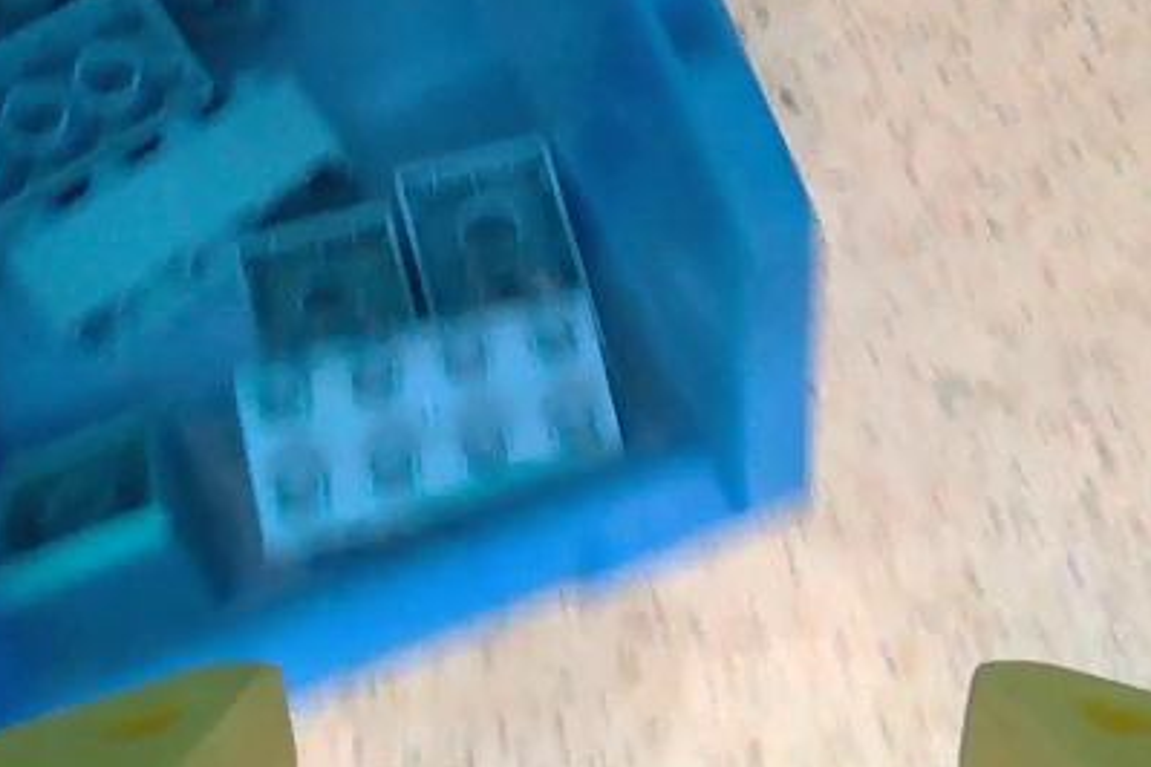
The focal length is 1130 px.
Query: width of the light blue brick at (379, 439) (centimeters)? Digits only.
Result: 3.4
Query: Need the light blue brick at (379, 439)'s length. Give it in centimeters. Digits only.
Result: 6.3
